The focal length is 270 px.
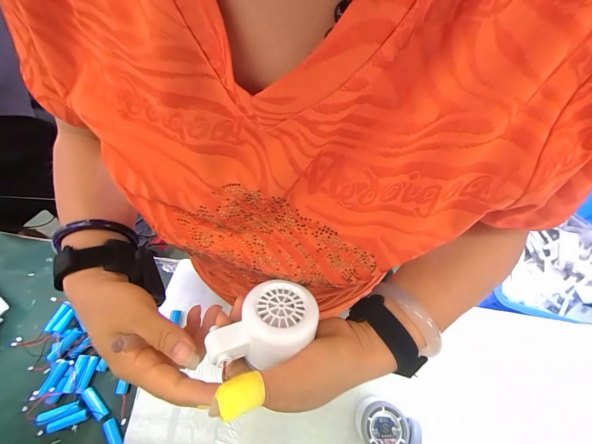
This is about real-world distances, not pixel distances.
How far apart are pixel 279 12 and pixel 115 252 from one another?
0.25 m

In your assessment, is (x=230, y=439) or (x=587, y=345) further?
(x=587, y=345)

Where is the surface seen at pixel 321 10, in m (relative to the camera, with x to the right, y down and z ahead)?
(0.011, -0.095, 0.122)

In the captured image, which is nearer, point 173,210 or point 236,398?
point 236,398

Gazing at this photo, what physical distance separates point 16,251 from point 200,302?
14.00 inches

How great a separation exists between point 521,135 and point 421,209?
0.193ft

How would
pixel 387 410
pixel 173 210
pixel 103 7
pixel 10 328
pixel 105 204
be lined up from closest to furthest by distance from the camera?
pixel 103 7 < pixel 173 210 < pixel 105 204 < pixel 387 410 < pixel 10 328

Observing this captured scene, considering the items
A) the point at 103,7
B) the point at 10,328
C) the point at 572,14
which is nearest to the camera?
the point at 572,14

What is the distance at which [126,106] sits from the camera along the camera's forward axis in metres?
0.18

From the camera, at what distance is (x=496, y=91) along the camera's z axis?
125 mm

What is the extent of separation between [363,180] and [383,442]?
36.1 cm

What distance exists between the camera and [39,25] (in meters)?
0.16

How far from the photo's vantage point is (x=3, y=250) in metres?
0.49

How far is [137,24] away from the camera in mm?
142

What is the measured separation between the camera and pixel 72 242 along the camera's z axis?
0.24m

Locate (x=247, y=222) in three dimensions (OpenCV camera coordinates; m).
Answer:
(-0.036, 0.000, 0.206)

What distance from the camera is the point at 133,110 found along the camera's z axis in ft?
0.59

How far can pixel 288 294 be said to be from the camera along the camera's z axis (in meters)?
0.22

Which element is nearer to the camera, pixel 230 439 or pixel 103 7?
pixel 103 7

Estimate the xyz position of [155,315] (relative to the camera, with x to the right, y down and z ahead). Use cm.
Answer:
(-11.1, 7.4, 21.7)

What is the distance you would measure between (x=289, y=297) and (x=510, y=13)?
7.85 inches

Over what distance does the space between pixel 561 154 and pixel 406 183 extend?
74 mm

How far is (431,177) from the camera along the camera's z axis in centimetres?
15.3
